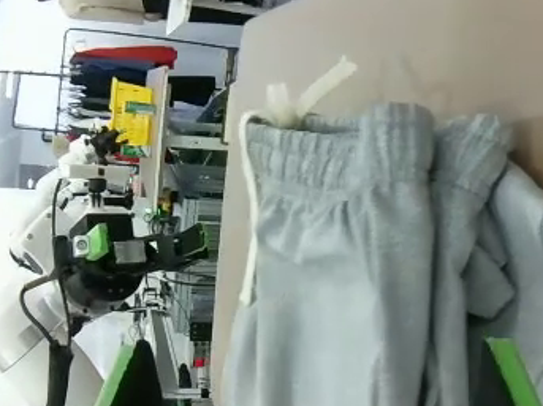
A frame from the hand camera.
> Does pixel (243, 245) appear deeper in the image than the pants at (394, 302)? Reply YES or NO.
YES
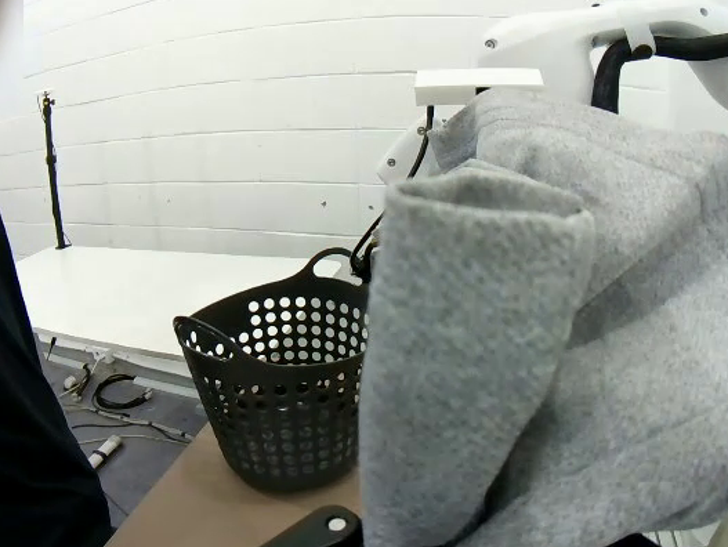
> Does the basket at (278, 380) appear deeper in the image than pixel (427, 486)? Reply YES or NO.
YES
